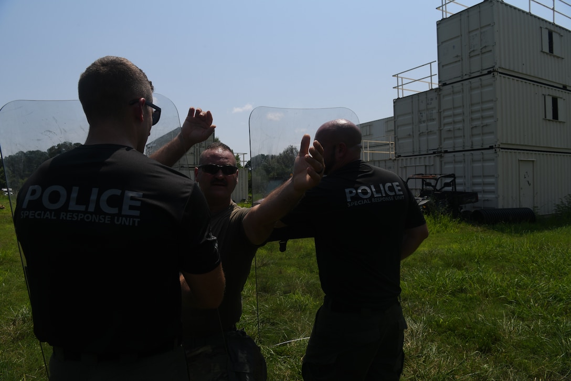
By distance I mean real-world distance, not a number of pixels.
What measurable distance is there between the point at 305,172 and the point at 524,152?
13.0 m

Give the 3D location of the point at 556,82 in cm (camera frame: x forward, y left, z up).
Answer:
(1362, -901, 358)

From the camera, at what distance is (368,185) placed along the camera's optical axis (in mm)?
2193

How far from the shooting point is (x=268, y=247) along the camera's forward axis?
735 centimetres

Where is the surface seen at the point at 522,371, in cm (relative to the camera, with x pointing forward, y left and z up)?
(338, -196, -149)

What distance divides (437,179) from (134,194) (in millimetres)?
11864

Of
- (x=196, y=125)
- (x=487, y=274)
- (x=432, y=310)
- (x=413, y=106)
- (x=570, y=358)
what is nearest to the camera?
(x=196, y=125)

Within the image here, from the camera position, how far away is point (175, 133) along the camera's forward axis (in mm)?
2119

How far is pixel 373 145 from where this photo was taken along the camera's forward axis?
21703 mm

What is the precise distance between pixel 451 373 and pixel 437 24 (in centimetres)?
1261

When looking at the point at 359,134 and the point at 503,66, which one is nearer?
the point at 359,134

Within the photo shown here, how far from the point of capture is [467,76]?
41.1 ft

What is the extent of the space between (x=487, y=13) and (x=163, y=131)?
12.7m

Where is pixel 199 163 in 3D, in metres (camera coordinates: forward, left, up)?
(2.40, 0.51, 0.16)

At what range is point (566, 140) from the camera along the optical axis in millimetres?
13875

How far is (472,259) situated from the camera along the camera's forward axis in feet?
23.0

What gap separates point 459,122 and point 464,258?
707 cm

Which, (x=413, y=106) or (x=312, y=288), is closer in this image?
(x=312, y=288)

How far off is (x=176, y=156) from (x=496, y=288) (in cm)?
476

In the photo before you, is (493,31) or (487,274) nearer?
(487,274)

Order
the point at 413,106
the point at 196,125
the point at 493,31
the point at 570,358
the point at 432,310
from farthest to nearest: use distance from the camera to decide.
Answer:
the point at 413,106
the point at 493,31
the point at 432,310
the point at 570,358
the point at 196,125

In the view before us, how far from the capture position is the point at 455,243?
8.52 m

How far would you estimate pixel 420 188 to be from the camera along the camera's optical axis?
13453 mm
